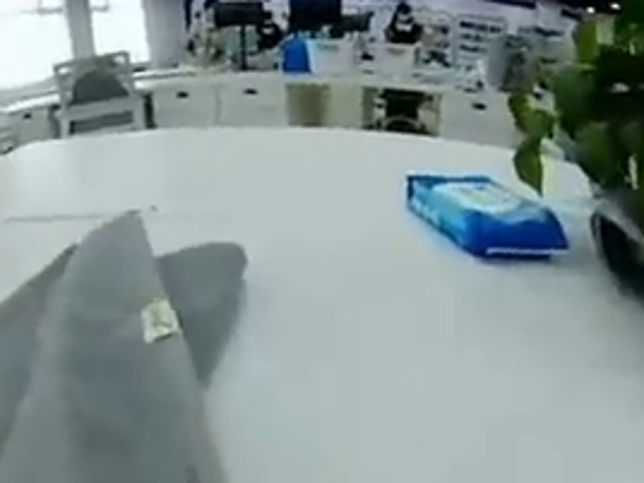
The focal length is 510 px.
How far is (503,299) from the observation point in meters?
0.38

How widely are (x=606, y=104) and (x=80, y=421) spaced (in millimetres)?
479

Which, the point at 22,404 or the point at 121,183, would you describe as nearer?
the point at 22,404

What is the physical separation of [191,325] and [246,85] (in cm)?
258.1

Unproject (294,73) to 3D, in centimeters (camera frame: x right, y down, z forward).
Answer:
(-13.6, -112.7, 325.4)

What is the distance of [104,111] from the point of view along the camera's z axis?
269.6 centimetres

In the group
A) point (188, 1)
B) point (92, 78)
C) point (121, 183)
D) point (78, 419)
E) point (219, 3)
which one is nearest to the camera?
point (78, 419)

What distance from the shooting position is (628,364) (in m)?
0.31

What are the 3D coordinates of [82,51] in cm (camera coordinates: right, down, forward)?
(-276.0, -257.7, 560.7)

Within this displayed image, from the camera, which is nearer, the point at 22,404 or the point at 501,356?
the point at 22,404

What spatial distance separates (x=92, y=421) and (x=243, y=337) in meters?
0.14

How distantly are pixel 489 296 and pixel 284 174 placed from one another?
0.40m

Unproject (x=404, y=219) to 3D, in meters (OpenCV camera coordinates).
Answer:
(0.088, -0.025, 0.540)

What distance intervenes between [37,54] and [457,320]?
6046 millimetres

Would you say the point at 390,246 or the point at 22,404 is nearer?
the point at 22,404

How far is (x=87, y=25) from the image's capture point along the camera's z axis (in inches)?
222.08

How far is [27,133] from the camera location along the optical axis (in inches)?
113.52

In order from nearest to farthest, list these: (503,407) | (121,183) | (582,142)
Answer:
(503,407) < (582,142) < (121,183)

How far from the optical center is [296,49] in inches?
126.60

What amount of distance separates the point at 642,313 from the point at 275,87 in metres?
2.53

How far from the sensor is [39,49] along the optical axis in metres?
4.96

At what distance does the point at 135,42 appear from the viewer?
6459 mm

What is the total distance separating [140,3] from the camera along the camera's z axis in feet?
21.46
